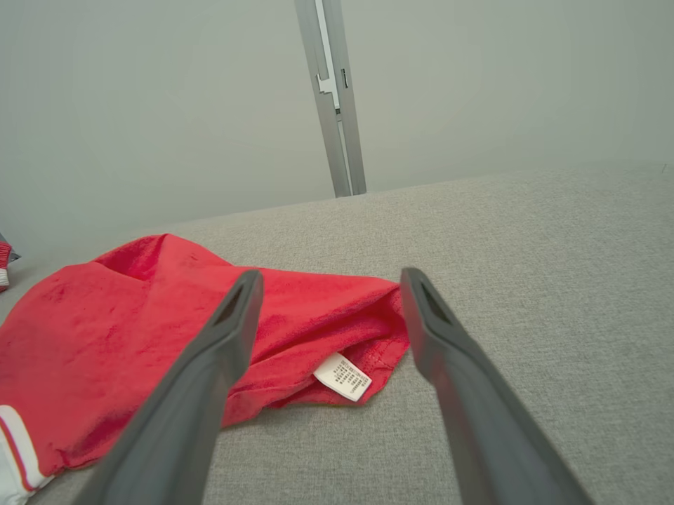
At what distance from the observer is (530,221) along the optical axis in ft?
1.14

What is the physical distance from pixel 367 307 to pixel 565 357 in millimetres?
126

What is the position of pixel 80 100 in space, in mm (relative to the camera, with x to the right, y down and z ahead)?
(-567, -337, 719)

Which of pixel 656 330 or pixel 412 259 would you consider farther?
pixel 412 259

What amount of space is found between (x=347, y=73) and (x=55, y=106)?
65.8cm

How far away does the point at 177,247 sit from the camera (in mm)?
336

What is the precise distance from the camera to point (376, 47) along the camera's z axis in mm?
646

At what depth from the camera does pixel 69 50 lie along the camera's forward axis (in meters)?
0.67

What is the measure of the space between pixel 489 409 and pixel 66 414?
291 mm

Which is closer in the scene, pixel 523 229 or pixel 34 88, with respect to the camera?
pixel 523 229

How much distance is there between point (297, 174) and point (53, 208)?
2.208 feet

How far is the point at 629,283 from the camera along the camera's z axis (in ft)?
0.85

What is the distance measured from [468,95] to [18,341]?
0.76 meters

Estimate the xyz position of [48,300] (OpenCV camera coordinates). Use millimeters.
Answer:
(-246, 41, 277)

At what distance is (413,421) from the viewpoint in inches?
7.99

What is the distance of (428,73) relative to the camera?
2.177ft

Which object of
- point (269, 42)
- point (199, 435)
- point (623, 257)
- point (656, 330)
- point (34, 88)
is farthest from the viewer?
point (34, 88)

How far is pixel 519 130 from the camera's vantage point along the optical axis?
70.6 centimetres

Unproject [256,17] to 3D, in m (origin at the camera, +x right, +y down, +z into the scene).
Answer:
(-0.150, -0.439, 0.629)

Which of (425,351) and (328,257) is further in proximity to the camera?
(328,257)

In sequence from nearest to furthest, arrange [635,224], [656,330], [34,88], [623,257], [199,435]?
[199,435] < [656,330] < [623,257] < [635,224] < [34,88]

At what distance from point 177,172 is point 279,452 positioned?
0.76 meters

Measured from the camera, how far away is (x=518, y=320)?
0.814 feet
